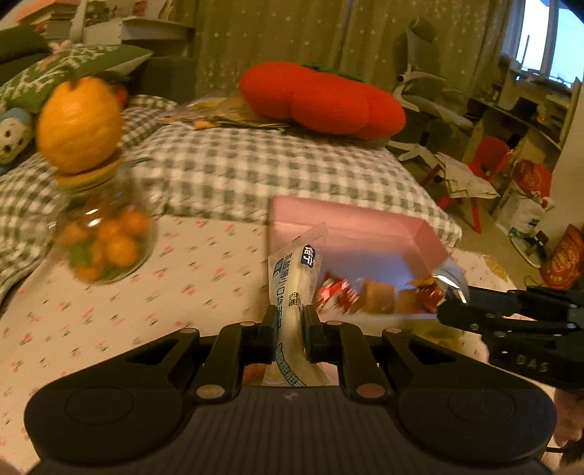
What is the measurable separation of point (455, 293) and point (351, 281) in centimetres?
16.7

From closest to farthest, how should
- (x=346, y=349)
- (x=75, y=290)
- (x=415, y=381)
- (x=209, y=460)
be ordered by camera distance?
(x=209, y=460) → (x=415, y=381) → (x=346, y=349) → (x=75, y=290)

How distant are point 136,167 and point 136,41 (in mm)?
1256

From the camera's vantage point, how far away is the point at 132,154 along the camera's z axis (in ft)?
1.171

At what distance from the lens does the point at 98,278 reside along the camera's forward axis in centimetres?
25.1

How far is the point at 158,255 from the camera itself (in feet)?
1.010

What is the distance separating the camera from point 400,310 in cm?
29.9

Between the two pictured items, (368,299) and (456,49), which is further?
(456,49)

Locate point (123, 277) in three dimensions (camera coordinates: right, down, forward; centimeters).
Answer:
(-19.2, 3.4, 27.2)

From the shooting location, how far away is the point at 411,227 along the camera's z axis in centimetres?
41.4

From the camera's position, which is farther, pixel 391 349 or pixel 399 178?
pixel 399 178

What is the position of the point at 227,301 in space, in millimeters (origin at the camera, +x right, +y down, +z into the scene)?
(-66, 57, 280)

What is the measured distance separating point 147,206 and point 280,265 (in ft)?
0.757

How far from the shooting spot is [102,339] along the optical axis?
21.1cm

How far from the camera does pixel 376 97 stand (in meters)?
0.451

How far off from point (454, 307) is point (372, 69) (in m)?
1.978

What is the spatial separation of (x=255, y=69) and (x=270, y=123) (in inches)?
4.98

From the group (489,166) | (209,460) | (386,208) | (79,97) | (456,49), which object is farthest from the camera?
(456,49)

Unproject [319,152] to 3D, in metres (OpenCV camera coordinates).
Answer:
(0.051, -0.161, 0.440)

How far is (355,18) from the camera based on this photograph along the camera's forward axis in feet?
4.315

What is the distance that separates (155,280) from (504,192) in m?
1.896

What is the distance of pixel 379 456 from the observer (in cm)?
3.8

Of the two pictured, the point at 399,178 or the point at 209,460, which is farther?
the point at 399,178
